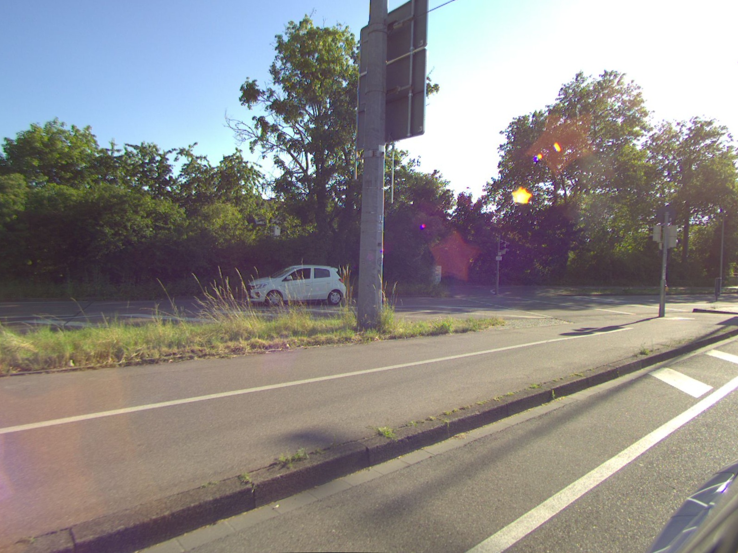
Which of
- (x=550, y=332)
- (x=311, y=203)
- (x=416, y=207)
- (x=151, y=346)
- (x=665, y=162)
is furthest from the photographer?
(x=665, y=162)

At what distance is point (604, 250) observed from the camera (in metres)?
41.4

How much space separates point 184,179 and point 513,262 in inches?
984

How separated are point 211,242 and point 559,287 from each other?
23.1m

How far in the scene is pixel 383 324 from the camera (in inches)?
363

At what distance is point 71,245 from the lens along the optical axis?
1833 centimetres

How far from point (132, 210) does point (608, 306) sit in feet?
66.4

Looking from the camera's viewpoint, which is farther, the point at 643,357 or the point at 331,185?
the point at 331,185

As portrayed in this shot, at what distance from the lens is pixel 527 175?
35.5 meters

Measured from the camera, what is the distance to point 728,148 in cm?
4318

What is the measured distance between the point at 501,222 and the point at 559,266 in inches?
227

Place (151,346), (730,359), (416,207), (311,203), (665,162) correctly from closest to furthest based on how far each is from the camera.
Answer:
(151,346)
(730,359)
(311,203)
(416,207)
(665,162)

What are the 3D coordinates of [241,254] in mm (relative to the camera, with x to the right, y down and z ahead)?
(-6025, -986, 21151)

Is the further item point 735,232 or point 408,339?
point 735,232

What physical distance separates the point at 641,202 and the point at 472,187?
1257 cm

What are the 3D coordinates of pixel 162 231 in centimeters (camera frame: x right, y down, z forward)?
(-890, -188, 1905)

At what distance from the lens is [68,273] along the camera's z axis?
18.0 m

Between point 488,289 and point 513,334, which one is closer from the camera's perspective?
point 513,334

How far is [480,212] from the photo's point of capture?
3792 centimetres

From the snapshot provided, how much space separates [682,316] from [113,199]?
68.6ft

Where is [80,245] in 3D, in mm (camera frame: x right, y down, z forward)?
(-12889, -1317, 19572)

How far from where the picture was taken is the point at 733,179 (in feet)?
132

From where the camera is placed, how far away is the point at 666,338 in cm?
971
